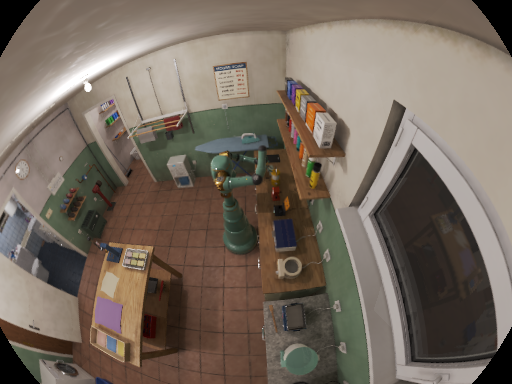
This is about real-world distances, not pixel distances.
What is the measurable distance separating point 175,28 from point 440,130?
3.951 feet

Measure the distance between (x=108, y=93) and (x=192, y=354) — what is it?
13.015ft

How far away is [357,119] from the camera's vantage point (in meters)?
0.683

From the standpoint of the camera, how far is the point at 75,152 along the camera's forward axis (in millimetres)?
2046

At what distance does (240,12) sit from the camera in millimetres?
493

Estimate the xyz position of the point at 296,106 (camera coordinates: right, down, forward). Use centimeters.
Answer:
(32.3, -68.2, 125.0)

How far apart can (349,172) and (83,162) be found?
4333mm

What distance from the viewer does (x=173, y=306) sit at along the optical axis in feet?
5.857

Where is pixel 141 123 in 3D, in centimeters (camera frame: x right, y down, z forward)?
(-187.4, -112.1, 227.2)

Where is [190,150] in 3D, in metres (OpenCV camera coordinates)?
(-1.158, -0.733, 2.874)

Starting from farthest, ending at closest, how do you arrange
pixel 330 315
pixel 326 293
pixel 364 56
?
pixel 326 293
pixel 330 315
pixel 364 56

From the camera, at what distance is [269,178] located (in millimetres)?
1878

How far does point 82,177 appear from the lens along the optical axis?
2239mm

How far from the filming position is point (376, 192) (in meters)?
0.642

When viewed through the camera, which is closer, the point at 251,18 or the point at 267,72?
the point at 251,18

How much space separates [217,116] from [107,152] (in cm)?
262.7

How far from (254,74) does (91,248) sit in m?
4.321

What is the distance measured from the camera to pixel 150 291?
171.3cm

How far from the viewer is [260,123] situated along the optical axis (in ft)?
8.446

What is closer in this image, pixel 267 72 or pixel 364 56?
pixel 364 56

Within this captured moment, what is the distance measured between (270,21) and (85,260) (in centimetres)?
455.4

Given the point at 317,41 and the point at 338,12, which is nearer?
the point at 338,12

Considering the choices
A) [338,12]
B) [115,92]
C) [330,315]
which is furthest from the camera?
[115,92]
